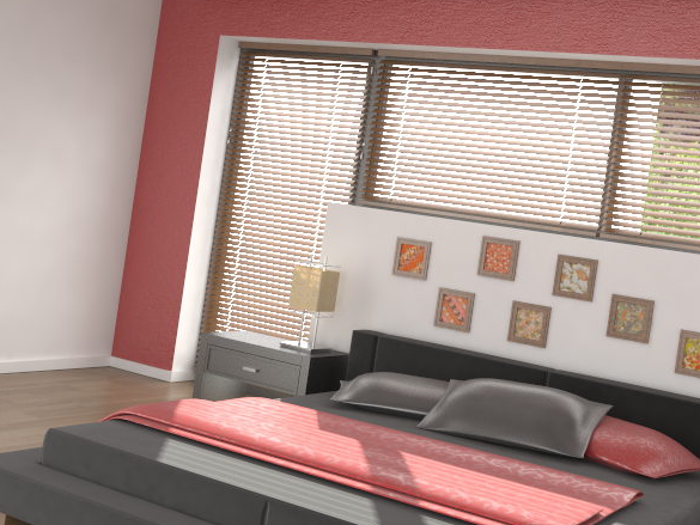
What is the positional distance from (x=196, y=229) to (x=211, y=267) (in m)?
0.27

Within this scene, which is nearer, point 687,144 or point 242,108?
point 687,144

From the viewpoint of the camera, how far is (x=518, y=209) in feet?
18.0

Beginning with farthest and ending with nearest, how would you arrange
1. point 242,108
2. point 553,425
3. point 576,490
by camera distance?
point 242,108
point 553,425
point 576,490

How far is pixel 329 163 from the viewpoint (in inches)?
241

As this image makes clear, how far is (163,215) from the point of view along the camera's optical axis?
257 inches

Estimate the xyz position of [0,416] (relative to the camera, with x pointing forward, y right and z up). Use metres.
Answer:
(4.98, -1.60, -0.71)

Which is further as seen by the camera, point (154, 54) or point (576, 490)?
point (154, 54)

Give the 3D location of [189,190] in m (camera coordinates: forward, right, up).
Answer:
(6.43, -0.96, 0.43)

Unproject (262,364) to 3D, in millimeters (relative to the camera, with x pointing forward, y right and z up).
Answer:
(5438, -442, -515)

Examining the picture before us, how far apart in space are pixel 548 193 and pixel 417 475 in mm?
2406

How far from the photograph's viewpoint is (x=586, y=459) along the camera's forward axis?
14.0ft

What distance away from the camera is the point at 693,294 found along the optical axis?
4.73 meters

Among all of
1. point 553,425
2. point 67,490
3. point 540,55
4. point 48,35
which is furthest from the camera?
point 48,35

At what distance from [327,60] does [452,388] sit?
239 cm

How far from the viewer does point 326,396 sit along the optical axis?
4.90 m

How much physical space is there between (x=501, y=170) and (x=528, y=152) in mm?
170

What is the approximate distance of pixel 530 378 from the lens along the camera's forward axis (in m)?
4.93

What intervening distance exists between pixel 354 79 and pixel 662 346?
7.73ft

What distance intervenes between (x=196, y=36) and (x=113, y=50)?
50cm

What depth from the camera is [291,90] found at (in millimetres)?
6299

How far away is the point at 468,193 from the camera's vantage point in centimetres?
564

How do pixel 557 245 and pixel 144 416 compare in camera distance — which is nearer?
pixel 144 416
